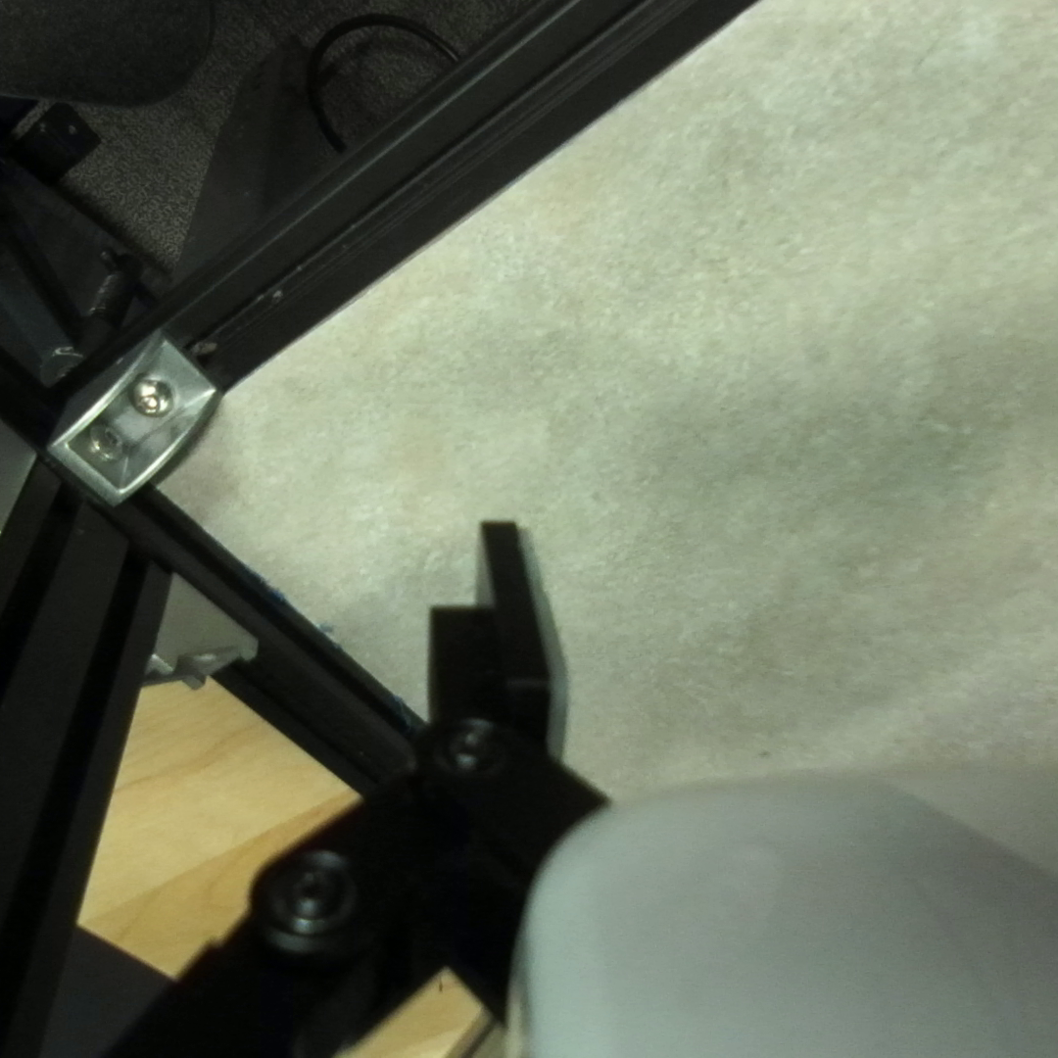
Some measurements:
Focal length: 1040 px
**If the robot kept only the right half of the image, would the metal corner bracket still be visible?
A) yes B) no**
B) no

**When the metal corner bracket is dragged toward the photo's centre, which side of it trails, right or left?
A) left B) right**
A) left

